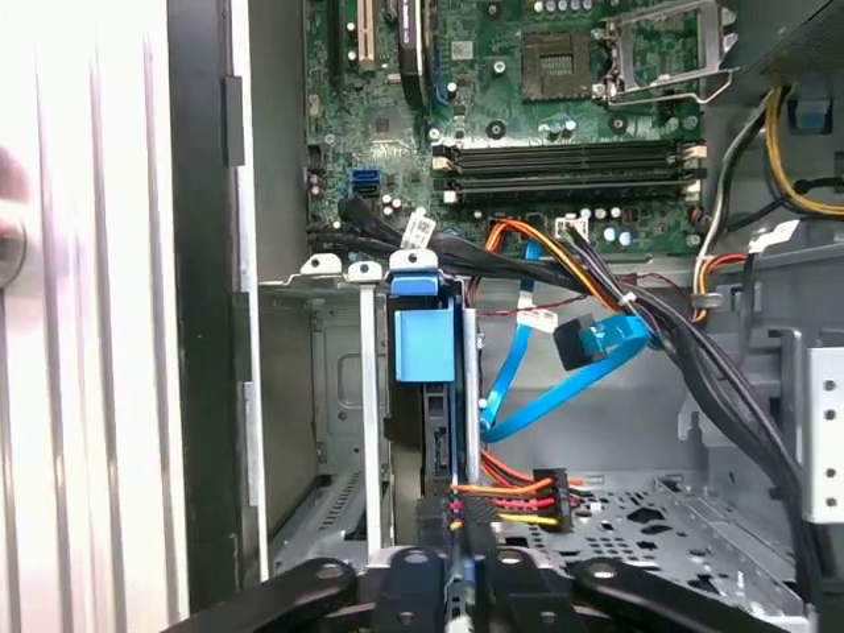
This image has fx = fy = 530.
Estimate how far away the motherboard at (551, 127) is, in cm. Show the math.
Physical size ~ 24.5 cm
Opposite edges: (307, 127), (702, 127)
Size in the image = 702 - 307 = 395 px
Distance from the camera = focal length * physical size / size in the image = 530 * 24.5 / 395 = 32.9 cm
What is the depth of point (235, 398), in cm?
18.2
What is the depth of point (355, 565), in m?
0.206
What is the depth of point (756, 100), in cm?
31.9
